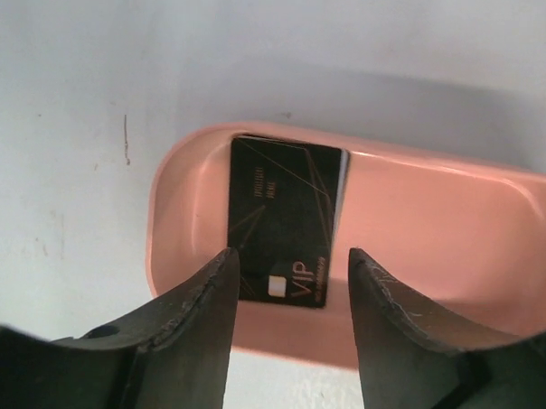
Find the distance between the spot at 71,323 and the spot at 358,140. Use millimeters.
200 mm.
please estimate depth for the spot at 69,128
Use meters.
0.21 m.
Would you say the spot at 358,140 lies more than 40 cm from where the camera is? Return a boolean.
False
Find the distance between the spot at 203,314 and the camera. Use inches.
4 in.
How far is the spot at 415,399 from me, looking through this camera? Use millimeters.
63 mm.
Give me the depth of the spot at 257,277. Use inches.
8 in.
